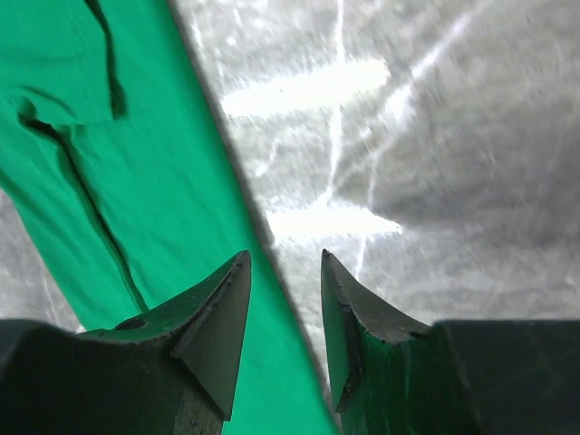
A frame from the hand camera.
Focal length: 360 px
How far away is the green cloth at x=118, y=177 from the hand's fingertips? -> About 154 millimeters straight-line.
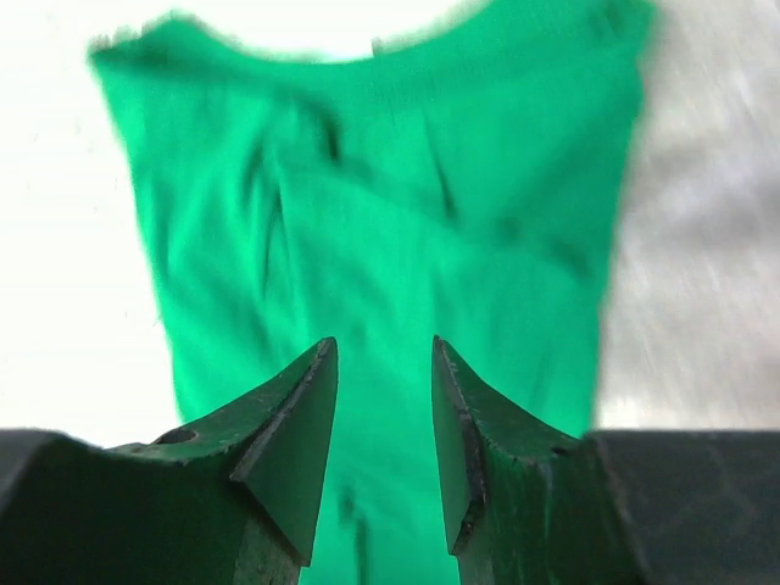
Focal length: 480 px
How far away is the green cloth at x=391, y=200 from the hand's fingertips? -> About 80 millimeters straight-line.
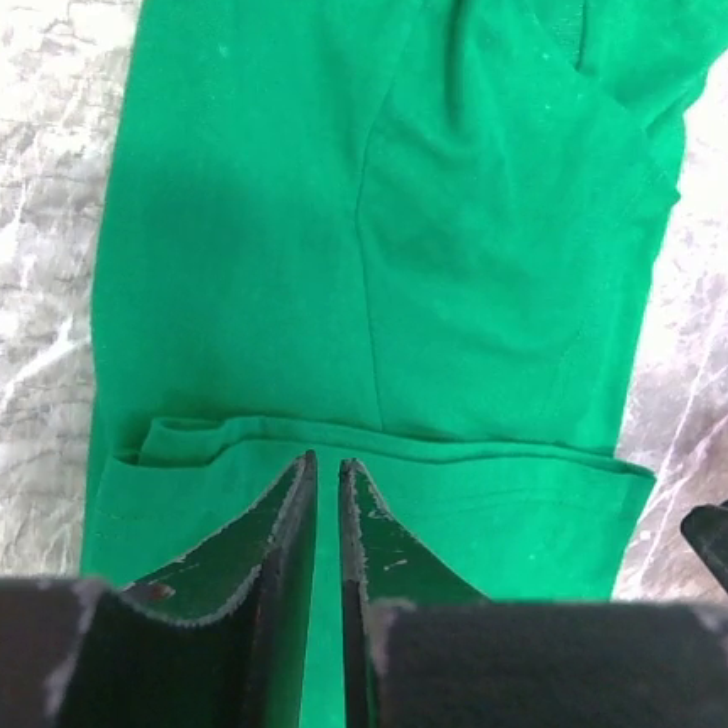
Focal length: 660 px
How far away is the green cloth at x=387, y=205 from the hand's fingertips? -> About 100 millimeters straight-line.
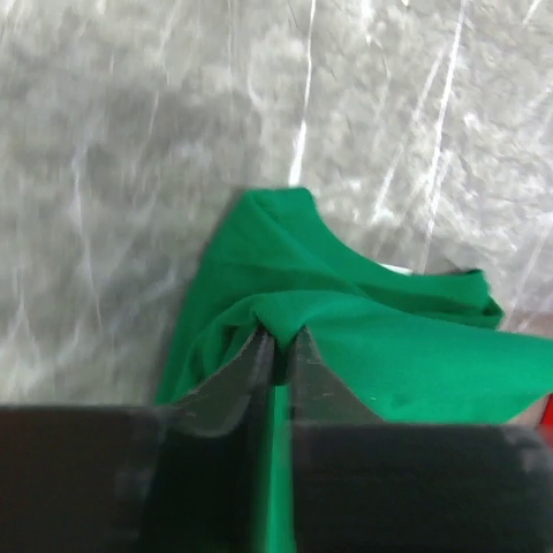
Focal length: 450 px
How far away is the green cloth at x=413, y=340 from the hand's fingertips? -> About 73 millimeters straight-line.
